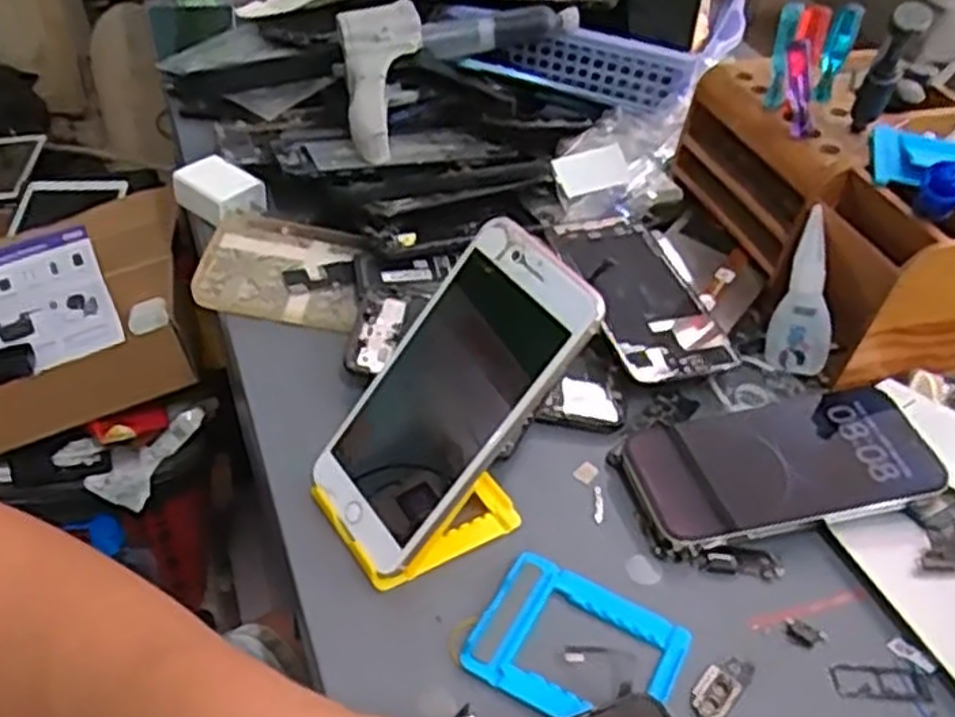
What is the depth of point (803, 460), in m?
0.438
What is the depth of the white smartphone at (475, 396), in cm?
39.1
